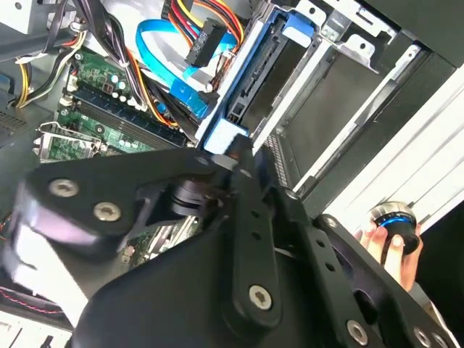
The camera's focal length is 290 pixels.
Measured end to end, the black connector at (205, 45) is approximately 2.4 centimetres.
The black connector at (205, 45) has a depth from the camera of 14.2 centimetres.
